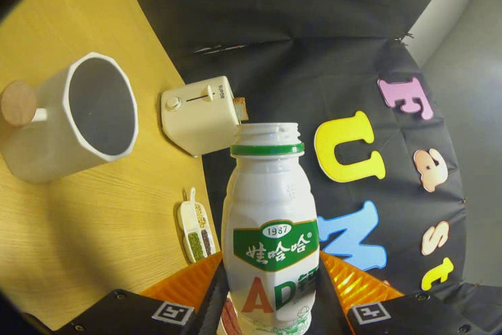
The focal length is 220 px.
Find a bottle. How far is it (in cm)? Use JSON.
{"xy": [271, 240], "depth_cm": 10.0}
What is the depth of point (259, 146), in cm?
10.2
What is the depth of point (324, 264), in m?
0.122
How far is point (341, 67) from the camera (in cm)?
110.4
